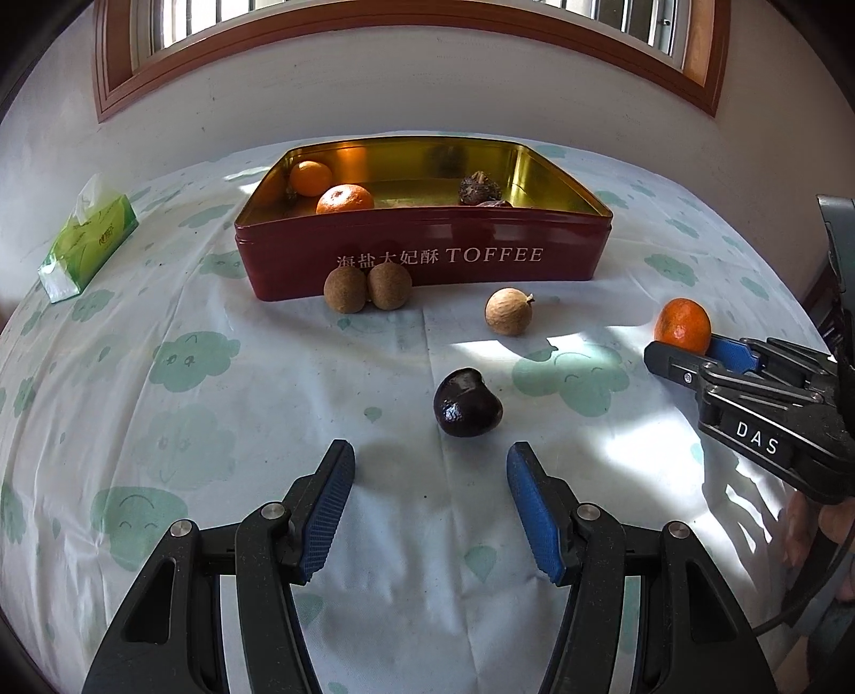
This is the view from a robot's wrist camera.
Operator: Locate the mandarin in 3D relative to the camera. Output x, y, z in centimetres, where the axes are x right, y down, z forward.
Robot: (13.9, -1.9, 14.1)
Operator: Output the position of the dark plum relative to the camera: x, y, z in centimetres, axes x right, y down, z forward.
Robot: (1.4, 1.6, 12.2)
